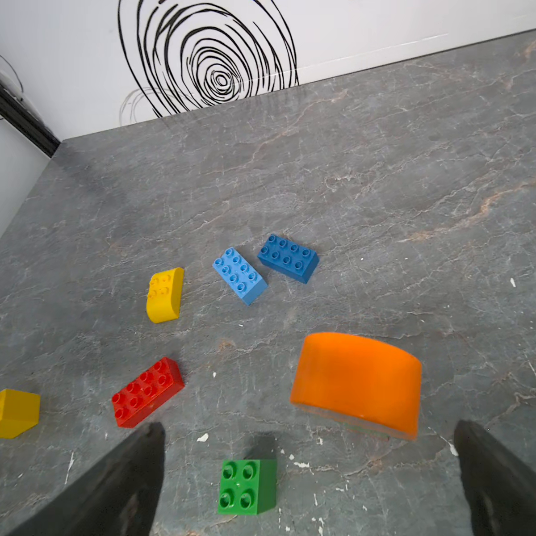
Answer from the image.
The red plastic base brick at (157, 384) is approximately 4 cm in width.
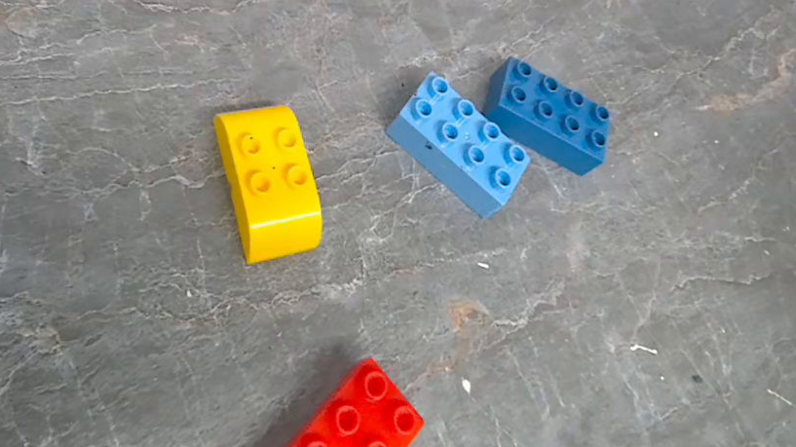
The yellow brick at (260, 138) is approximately 3 cm in width.
